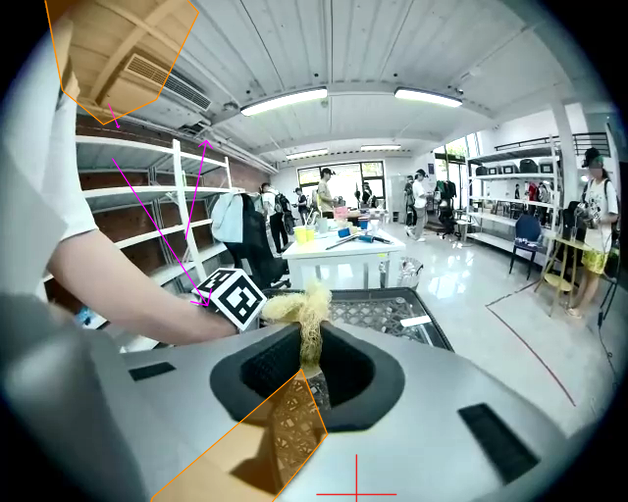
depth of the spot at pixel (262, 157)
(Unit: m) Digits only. 4.05
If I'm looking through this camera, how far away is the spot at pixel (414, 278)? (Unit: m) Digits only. 1.06
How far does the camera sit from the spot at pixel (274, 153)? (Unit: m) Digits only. 3.97
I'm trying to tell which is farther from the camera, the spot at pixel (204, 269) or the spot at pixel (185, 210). spot at pixel (204, 269)
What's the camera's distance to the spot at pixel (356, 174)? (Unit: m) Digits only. 4.46
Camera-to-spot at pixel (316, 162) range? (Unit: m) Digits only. 4.44
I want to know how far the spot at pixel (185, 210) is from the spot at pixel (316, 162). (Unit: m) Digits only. 4.20
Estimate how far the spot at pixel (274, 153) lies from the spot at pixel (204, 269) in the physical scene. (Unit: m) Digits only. 3.76
